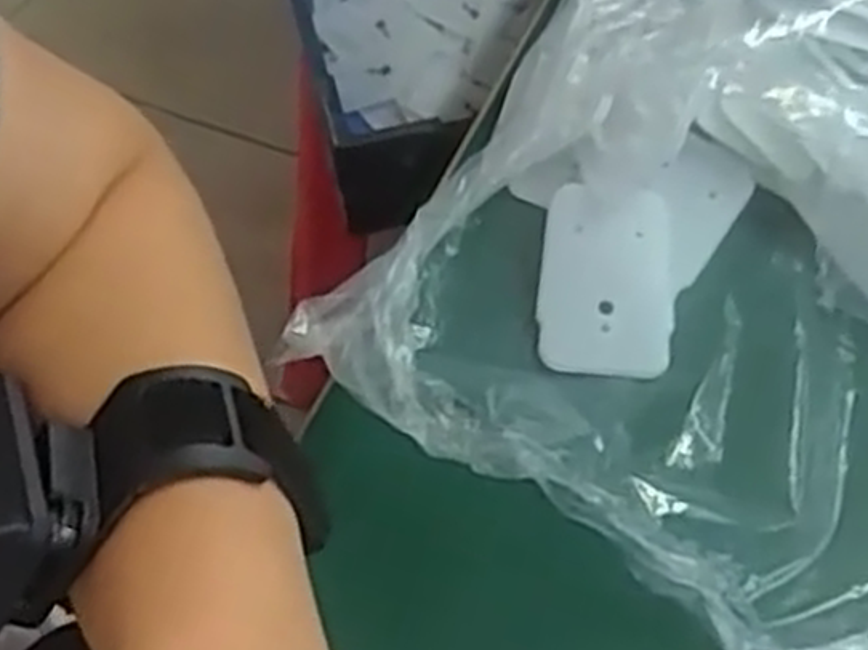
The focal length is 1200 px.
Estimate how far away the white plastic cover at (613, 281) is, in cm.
41.9
